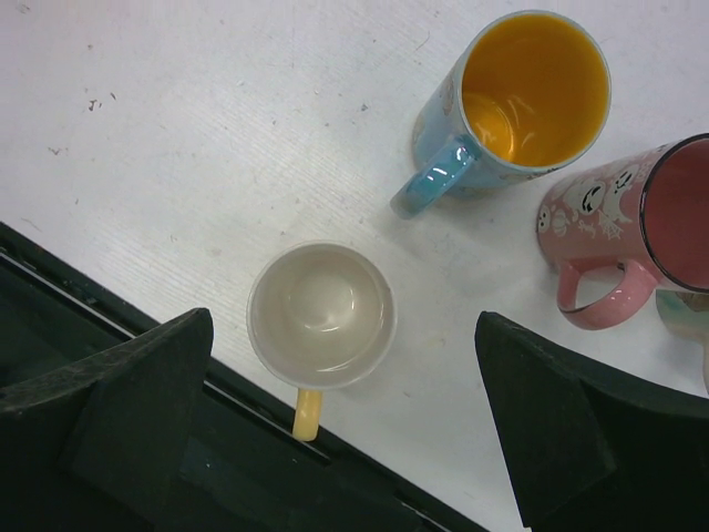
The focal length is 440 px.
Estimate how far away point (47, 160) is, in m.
0.316
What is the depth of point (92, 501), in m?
0.080
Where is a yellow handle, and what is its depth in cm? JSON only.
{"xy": [307, 415], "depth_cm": 23.9}
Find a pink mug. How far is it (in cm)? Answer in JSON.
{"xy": [654, 222], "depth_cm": 32.2}
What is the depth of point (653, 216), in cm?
32.2
